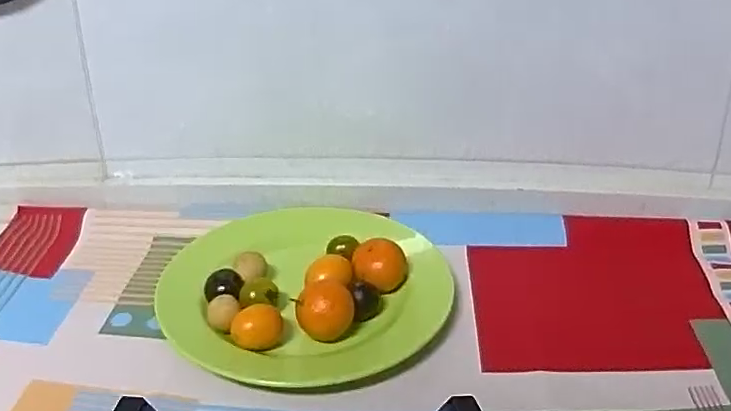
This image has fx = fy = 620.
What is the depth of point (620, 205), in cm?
49.8
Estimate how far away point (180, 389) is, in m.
0.389
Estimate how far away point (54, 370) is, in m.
0.410
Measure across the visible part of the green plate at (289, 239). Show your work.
Physical span ≈ 21.8 cm
Opposite edges: (154, 308), (454, 288)
Span in the image = √((454 − 154)² + (308 − 288)²) = 301 px
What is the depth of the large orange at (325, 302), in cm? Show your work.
Physical span ≈ 4.1 cm
Opposite edges: (325, 280), (325, 341)
Span in the image = 341 − 280 = 61 px
Depth = focal length × physical span ÷ span in the image = 620 × 4.1 ÷ 61 = 41.7 cm
